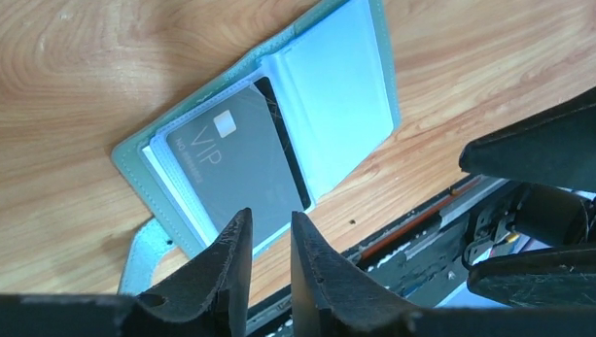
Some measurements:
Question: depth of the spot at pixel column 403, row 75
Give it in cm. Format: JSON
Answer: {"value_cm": 27.5}

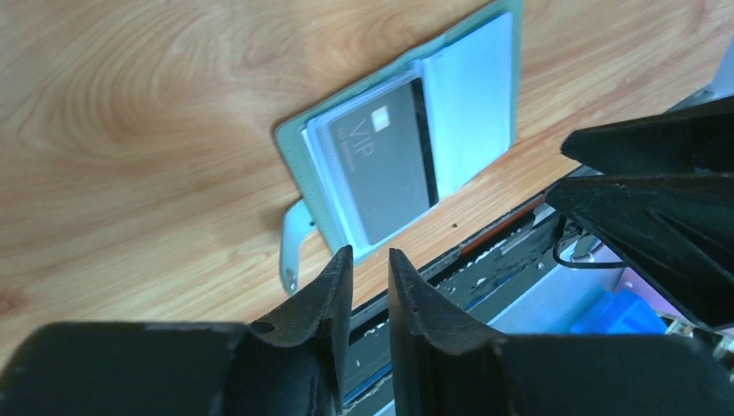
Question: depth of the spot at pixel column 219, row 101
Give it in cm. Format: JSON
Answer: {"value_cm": 14.3}

